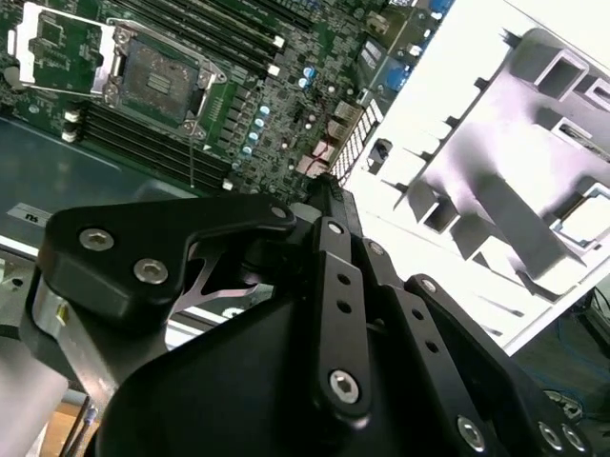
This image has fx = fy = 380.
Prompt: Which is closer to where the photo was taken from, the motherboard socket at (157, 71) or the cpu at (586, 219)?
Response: motherboard socket

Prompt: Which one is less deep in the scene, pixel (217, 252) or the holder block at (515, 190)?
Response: pixel (217, 252)

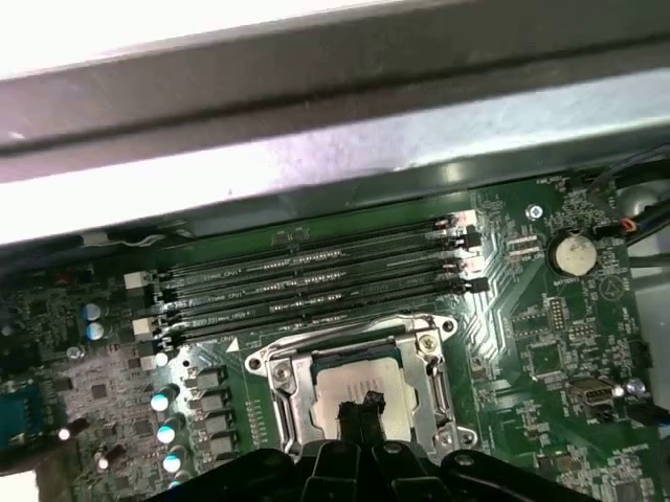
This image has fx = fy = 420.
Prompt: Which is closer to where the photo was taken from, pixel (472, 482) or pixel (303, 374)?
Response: pixel (472, 482)

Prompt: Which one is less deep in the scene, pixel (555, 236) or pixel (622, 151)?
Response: pixel (622, 151)

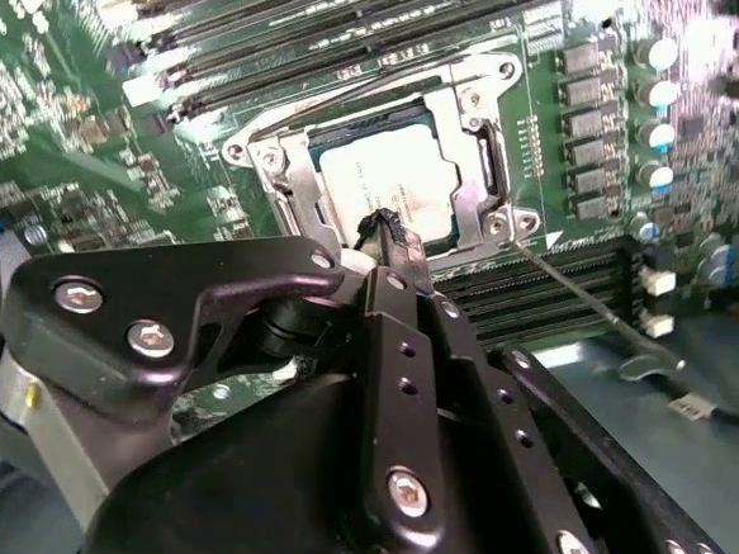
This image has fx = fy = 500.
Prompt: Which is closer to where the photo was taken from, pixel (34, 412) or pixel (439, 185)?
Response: pixel (34, 412)

